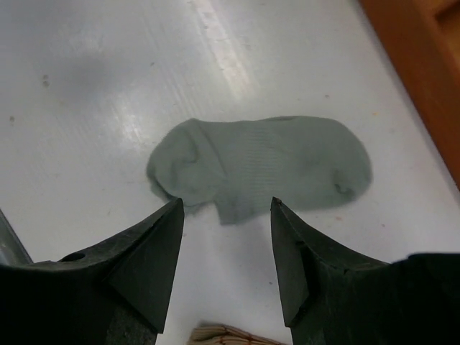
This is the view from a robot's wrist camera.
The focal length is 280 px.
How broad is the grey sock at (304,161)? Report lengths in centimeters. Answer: Roughly 7.7 centimeters.
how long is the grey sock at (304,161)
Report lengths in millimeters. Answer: 188 millimeters or so.
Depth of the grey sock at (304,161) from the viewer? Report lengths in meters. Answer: The grey sock at (304,161) sits about 0.237 meters away.
